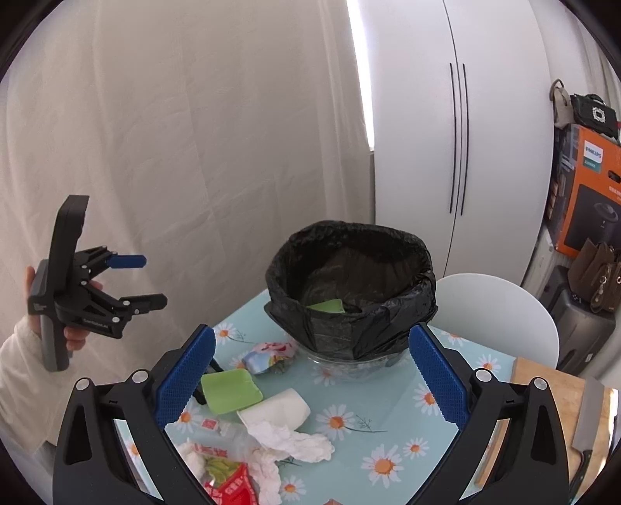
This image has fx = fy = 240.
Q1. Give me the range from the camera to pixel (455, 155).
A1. about 0.944 meters

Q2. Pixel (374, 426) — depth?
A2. about 0.285 meters

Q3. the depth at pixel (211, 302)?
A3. about 0.724 meters

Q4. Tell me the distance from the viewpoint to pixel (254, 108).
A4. about 0.633 meters

